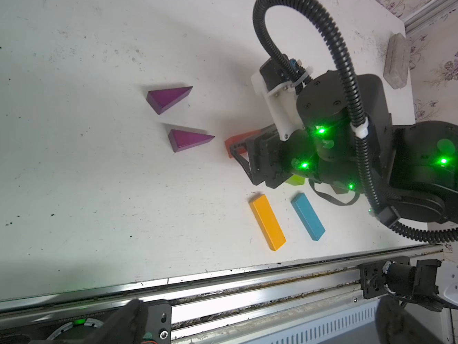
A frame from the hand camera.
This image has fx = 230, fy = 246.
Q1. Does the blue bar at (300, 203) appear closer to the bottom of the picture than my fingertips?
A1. no

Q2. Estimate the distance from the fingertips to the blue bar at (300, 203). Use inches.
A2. 14.2 inches

